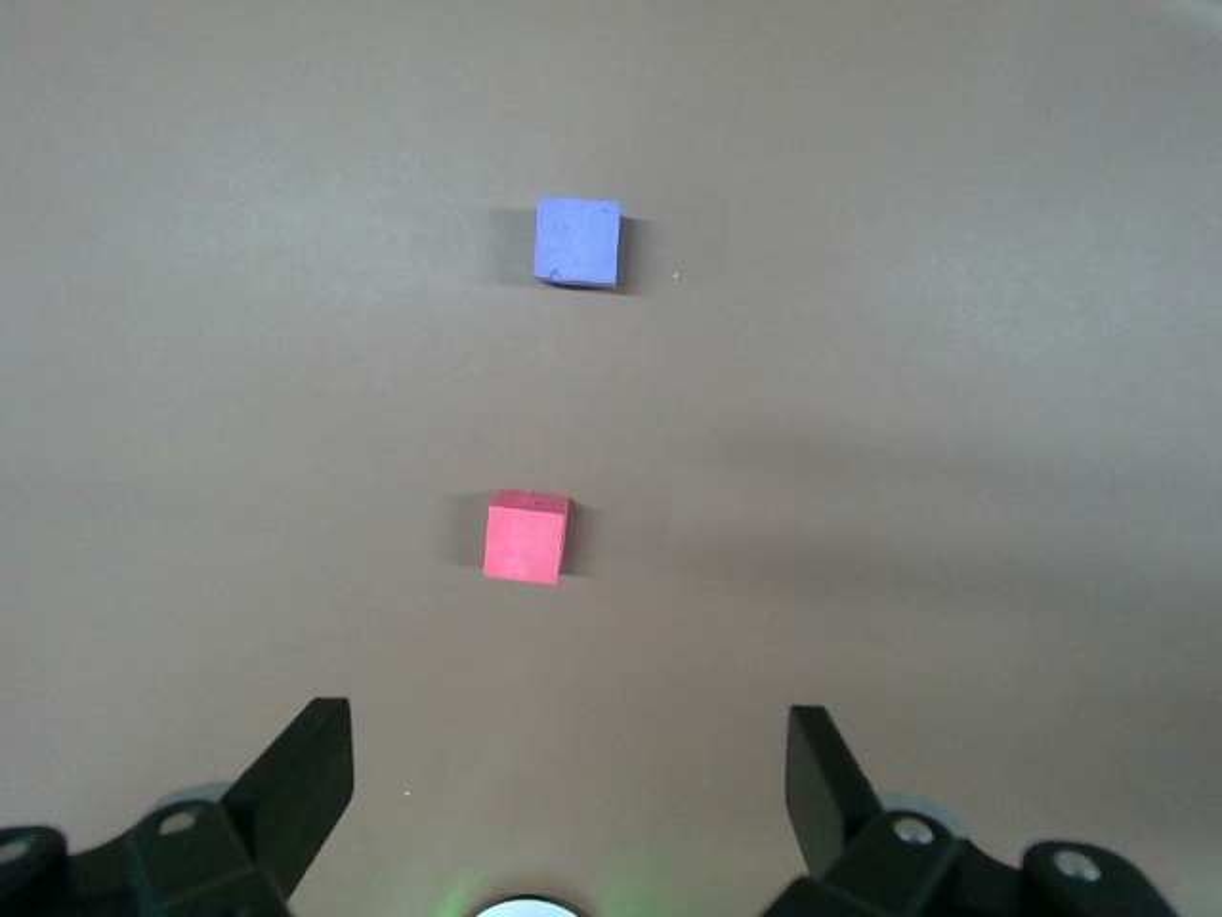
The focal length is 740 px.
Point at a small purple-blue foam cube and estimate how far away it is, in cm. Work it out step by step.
Position in the image: (575, 230)
Edge pixels: (574, 283), (580, 199)
Apparent span = √((580 - 574)² + (283 - 199)²) = 84 px
Real span ≈ 6.0 cm
Distance from the camera = focal length × real span / apparent span = 740 × 6.0 / 84 = 52.9 cm
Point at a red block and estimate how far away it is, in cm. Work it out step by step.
Position in the image: (524, 549)
Edge pixels: (488, 531), (564, 541)
Apparent span = √((564 - 488)² + (541 - 531)²) = 77 px
Real span ≈ 6.1 cm
Distance from the camera = focal length × real span / apparent span = 740 × 6.1 / 77 = 58.6 cm
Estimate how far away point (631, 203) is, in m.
0.601
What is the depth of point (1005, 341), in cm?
62.2
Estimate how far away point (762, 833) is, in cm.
70.2
